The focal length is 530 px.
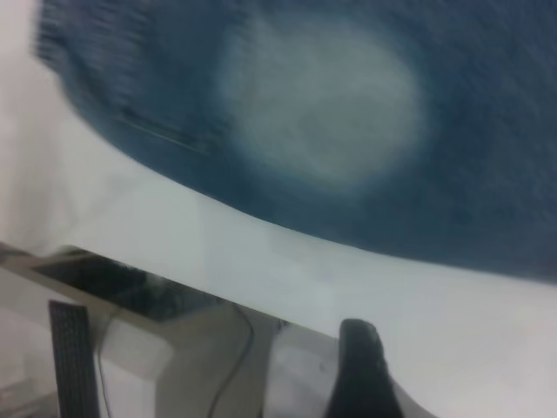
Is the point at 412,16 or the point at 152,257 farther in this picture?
the point at 152,257

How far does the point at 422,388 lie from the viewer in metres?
0.353

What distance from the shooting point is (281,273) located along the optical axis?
1.378 feet

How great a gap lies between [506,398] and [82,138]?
1.454ft

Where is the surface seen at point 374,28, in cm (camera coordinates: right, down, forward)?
(6.2, -11.5, 33.1)

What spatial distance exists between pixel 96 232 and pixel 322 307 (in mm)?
271

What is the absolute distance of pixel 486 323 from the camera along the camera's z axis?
0.325 meters

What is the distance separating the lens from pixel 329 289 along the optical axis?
0.395 meters

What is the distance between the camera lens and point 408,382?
14.12 inches

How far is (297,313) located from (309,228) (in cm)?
7.2

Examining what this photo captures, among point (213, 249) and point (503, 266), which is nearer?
point (503, 266)

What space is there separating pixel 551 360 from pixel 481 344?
0.039 m

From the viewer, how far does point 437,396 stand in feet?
1.139

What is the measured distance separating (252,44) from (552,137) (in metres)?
0.210

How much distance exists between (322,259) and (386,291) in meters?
0.055

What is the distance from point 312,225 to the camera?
1.252 ft

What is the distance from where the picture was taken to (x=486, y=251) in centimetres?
31.5

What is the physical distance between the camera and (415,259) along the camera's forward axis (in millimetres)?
341

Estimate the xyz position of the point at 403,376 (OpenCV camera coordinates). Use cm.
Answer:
(8.7, 11.0, 36.0)

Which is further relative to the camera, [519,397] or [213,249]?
[213,249]

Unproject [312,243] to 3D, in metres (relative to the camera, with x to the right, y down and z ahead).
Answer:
(0.029, 0.023, 0.402)
